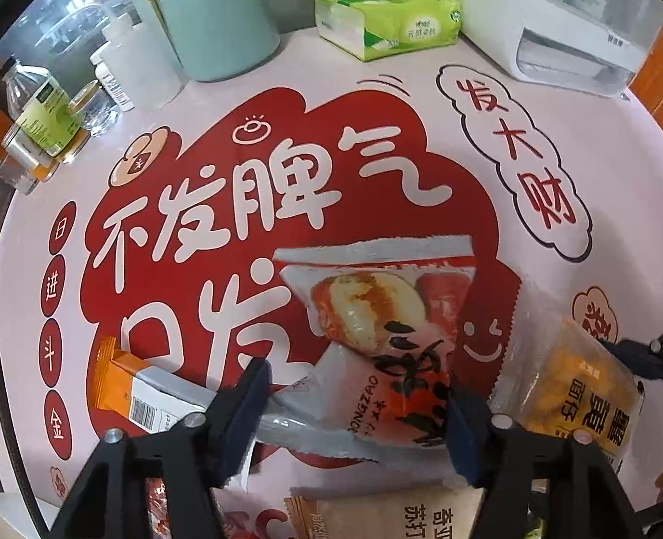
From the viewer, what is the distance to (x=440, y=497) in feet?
0.357

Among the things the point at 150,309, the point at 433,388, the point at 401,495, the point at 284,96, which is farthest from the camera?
the point at 284,96

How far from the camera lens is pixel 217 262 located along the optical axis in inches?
7.08

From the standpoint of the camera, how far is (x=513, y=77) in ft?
0.736

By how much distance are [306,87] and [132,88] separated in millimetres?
209

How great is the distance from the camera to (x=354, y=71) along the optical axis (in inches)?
9.33

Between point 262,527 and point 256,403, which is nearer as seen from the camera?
point 256,403

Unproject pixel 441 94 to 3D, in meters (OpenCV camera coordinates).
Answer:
(0.095, -0.157, 0.216)

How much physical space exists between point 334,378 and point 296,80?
0.264 m

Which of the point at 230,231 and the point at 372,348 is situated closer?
the point at 372,348

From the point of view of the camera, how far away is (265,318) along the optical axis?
164 mm

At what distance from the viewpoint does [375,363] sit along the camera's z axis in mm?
94

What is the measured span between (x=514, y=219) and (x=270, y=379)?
0.177m

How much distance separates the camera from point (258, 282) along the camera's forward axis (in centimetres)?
17.2

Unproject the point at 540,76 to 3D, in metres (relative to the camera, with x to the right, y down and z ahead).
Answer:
(0.223, -0.217, 0.210)

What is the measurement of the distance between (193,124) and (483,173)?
25.2 cm

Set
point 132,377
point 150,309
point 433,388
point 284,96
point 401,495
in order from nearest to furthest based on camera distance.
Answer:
point 433,388 < point 401,495 < point 132,377 < point 150,309 < point 284,96

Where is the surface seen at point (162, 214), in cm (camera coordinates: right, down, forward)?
(-13.0, -4.4, 20.0)

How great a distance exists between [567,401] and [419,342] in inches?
3.16

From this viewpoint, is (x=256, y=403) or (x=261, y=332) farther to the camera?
(x=261, y=332)

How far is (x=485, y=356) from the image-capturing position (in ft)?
0.470

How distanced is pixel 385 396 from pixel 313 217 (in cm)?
12.3

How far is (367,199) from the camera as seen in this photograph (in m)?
0.184
